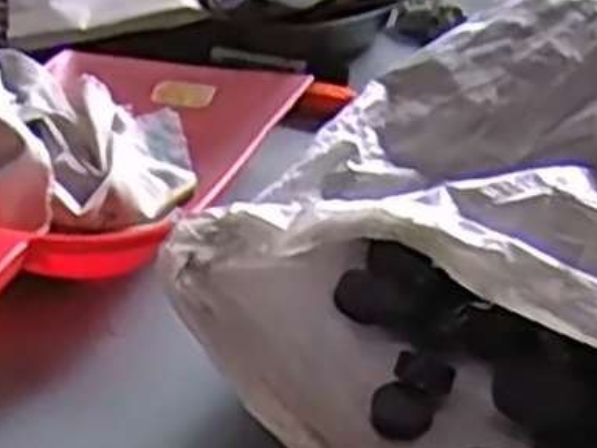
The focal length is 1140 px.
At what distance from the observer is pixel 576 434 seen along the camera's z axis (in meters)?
0.605

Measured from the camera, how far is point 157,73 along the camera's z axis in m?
0.891

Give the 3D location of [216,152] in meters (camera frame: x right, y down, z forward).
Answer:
(-0.060, -0.052, 0.822)

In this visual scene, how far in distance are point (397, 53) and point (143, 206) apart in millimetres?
333

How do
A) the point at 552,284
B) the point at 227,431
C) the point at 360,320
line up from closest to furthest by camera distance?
the point at 552,284
the point at 227,431
the point at 360,320

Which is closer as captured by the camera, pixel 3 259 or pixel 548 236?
pixel 548 236

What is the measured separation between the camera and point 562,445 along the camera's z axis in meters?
0.605

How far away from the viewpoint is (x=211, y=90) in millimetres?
860

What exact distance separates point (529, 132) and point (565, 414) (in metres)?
0.160

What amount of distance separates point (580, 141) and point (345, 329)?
0.176 metres

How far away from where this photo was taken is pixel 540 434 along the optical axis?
61.1cm

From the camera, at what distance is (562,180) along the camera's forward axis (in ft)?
1.964

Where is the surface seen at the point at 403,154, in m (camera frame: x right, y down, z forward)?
(0.063, -0.042, 0.678)

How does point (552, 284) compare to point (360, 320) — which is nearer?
point (552, 284)

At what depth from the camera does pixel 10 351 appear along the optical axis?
681 millimetres

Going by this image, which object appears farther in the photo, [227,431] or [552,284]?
[227,431]

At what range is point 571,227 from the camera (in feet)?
1.893

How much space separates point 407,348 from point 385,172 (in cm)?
10.4

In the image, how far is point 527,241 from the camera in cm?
56.2

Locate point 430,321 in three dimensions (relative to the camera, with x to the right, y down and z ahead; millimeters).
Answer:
(78, 57, 672)

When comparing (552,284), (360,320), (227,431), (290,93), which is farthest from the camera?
(290,93)

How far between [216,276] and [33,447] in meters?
0.138

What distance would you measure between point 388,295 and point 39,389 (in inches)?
8.40
